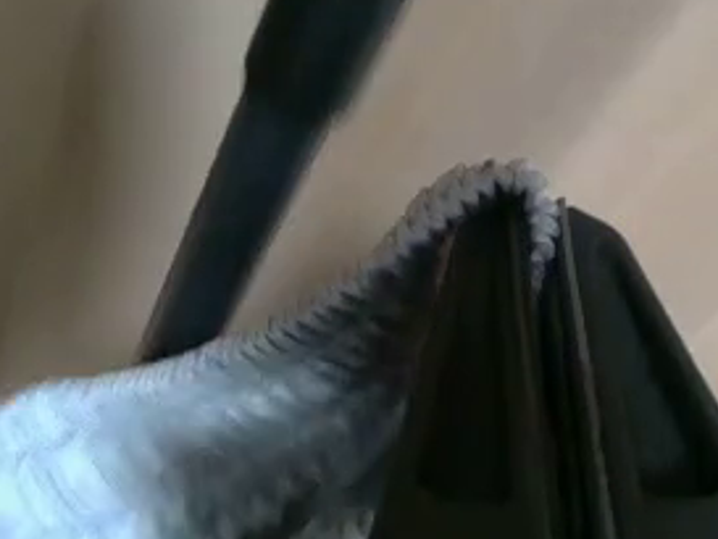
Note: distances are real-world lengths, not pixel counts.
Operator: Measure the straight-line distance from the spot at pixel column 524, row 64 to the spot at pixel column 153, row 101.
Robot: 0.221 m
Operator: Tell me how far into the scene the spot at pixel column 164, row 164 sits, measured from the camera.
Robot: 0.561 m
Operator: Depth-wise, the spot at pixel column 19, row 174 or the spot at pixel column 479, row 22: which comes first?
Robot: The spot at pixel column 479, row 22
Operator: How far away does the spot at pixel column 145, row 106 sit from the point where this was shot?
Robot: 0.522 m
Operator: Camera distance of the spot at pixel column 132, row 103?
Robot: 0.520 m
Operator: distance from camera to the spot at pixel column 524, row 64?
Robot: 0.509 m
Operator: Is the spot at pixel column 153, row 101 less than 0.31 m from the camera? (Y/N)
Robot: N
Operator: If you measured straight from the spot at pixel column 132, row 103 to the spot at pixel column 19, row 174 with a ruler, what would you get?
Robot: 0.104 m
